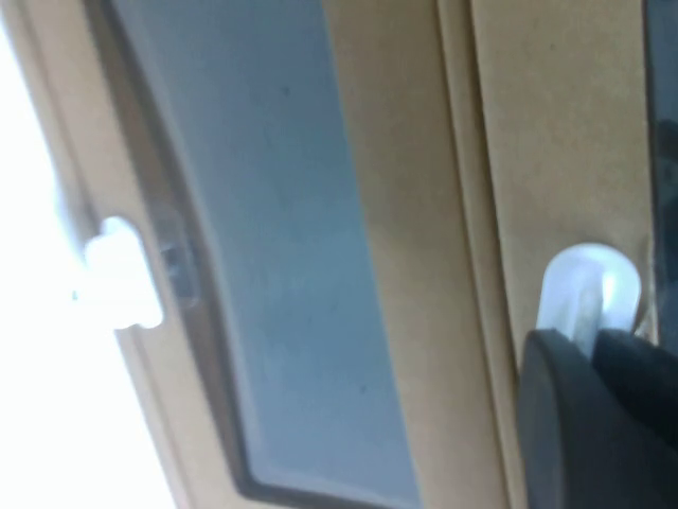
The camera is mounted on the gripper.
More than 5 cm between the camera and the point at column 642, row 363?
Answer:
Yes.
How far back from the lens is the point at column 603, row 450?
Answer:
Approximately 7.7 cm.
Tell me the distance from the viewpoint to the point at column 603, row 379.
Answer:
Approximately 9.8 cm.
